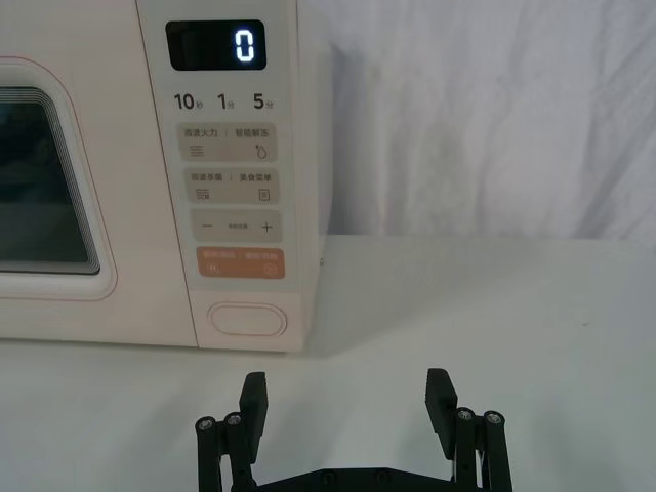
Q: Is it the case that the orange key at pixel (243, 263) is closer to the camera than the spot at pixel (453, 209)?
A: yes
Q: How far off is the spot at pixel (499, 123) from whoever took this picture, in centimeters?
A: about 53.2 cm
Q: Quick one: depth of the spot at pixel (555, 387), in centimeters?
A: about 28.8 cm
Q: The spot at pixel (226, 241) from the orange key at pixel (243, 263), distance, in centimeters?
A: about 1.9 cm
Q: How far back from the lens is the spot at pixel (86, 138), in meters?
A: about 0.242 m
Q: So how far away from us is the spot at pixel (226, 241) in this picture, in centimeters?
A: about 26.3 cm
